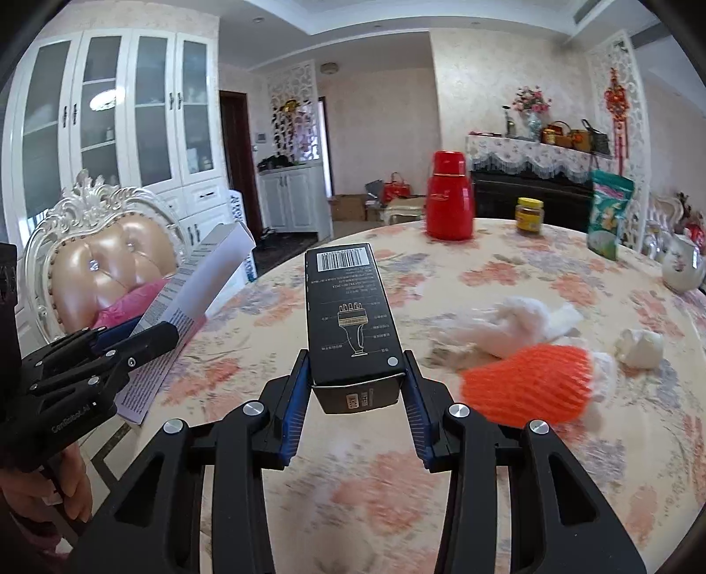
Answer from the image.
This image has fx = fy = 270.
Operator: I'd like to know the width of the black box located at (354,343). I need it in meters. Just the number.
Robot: 0.038
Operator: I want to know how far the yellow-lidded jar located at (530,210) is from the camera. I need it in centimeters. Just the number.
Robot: 65.4
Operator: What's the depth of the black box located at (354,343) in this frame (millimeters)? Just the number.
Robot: 112
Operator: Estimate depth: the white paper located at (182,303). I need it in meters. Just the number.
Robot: 0.149
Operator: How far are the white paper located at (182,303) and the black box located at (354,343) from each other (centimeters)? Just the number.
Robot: 11.7
